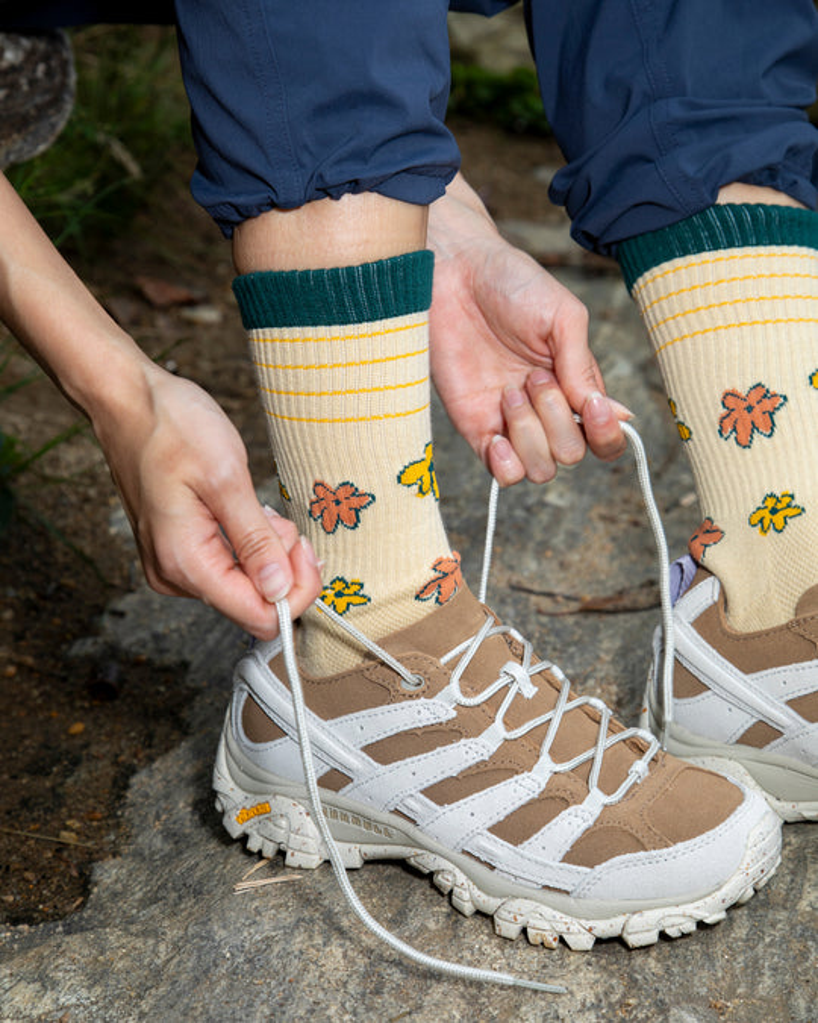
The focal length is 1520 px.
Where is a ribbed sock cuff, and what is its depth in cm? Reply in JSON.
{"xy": [337, 293], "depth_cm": 68.2}
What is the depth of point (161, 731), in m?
0.905
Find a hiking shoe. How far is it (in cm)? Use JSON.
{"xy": [491, 787], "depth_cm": 72.4}
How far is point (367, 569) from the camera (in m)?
0.731
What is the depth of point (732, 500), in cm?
78.1
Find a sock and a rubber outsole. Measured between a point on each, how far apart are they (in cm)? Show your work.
Sock: at (355, 440), depth ≈ 70.7 cm
Rubber outsole: at (464, 887), depth ≈ 73.0 cm
Difference across the image ≈ 22.0 cm
Depth difference = 73.0 - 70.7 = 2.3 cm
Total distance = √(difference across the image² + depth difference²) = √(22.0² + 2.3²) = 22.1 cm
